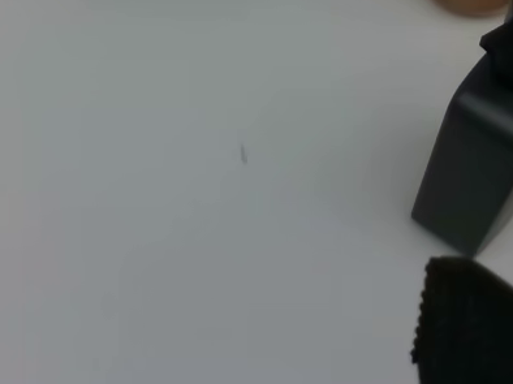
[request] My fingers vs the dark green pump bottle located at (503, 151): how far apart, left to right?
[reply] Estimate: 11.5 centimeters right.
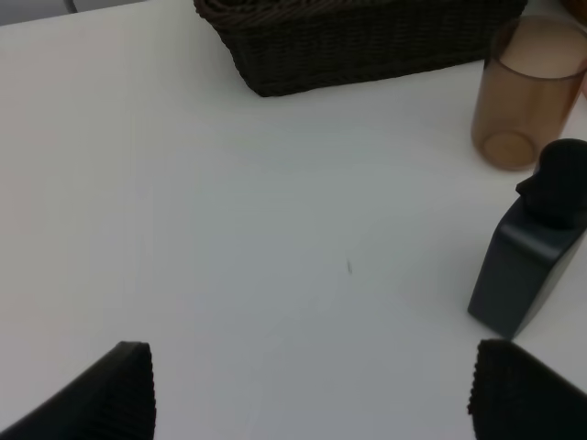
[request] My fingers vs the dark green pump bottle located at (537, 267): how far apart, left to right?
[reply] Estimate: 11.7 centimeters right.
